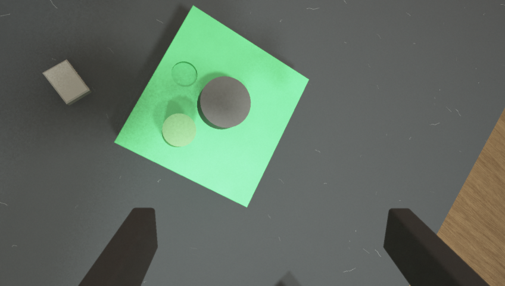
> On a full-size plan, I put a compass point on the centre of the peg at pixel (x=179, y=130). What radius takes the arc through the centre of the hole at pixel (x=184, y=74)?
52 mm
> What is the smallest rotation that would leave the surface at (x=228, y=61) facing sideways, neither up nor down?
90 degrees
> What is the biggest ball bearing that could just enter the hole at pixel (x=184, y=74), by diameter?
22 mm
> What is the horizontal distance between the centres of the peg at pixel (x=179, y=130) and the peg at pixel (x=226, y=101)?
46 mm
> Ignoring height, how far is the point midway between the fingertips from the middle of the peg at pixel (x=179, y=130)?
48 mm
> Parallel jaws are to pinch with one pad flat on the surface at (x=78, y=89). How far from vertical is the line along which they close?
0 degrees
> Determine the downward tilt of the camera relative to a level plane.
73 degrees
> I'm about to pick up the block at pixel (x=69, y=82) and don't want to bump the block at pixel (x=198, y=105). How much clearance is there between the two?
47 mm
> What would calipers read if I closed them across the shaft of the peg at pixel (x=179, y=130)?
25 mm
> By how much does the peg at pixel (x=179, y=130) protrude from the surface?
38 mm
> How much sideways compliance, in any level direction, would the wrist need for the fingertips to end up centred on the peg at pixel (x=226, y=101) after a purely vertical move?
69 mm
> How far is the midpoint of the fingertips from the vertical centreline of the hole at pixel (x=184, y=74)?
95 mm
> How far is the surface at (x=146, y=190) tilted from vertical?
90 degrees
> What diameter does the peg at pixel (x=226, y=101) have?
43 mm
